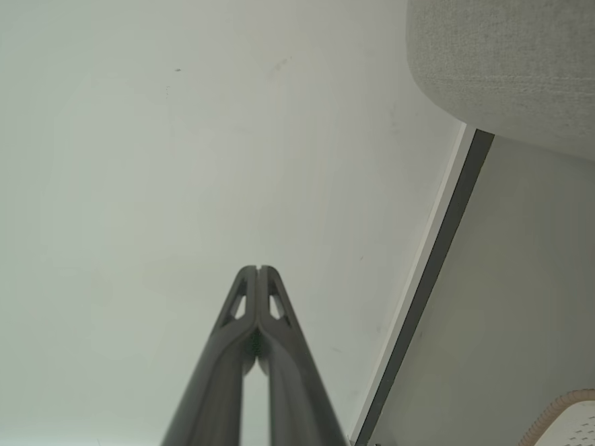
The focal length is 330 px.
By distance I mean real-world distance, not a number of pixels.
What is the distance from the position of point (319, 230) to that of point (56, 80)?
54.6 centimetres

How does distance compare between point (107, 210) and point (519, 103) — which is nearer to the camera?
point (519, 103)

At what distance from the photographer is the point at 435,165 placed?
697 mm

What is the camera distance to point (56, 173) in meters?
0.569

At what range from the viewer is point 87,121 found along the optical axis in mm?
548

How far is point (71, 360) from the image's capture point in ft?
2.415

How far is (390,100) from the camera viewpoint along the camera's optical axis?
630 mm

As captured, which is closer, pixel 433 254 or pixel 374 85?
pixel 374 85

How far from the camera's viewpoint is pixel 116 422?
84.5 centimetres

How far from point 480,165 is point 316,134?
346 millimetres

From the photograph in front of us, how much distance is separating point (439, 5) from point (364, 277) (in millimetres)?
579

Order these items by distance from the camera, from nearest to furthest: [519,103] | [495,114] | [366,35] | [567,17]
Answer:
[567,17]
[519,103]
[495,114]
[366,35]

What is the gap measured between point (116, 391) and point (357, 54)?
3.172 ft

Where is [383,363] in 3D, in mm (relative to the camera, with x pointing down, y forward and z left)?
(387, 894, -235)

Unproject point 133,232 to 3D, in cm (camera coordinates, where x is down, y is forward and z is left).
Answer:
(1.8, 64.0, 33.5)

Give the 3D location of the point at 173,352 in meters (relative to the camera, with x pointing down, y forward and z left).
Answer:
(0.330, 0.779, 0.316)

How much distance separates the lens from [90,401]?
0.800 m

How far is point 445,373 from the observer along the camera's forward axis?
74.1 cm

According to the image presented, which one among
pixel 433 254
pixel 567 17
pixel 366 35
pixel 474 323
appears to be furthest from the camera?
pixel 433 254

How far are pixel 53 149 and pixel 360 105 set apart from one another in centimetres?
55.7

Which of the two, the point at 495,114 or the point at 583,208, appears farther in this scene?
the point at 583,208

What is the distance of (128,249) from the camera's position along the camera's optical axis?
25.64 inches

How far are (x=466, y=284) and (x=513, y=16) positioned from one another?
604 millimetres
